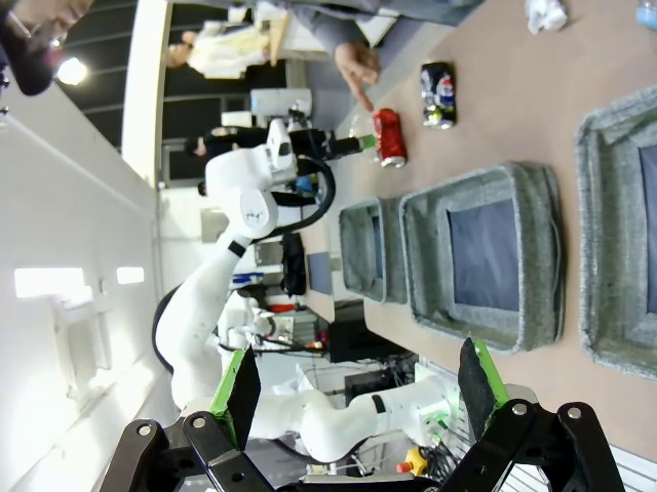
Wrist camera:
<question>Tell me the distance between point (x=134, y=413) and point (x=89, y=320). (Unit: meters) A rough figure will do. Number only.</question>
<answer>1.3</answer>
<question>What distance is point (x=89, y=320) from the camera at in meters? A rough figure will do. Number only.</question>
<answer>2.7</answer>
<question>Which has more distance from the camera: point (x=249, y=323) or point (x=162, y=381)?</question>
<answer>point (x=162, y=381)</answer>
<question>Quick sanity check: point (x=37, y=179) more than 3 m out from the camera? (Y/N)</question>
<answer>N</answer>
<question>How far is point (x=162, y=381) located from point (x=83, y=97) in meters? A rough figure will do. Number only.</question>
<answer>4.7</answer>
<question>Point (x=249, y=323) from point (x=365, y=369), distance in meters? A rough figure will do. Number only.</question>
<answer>1.5</answer>
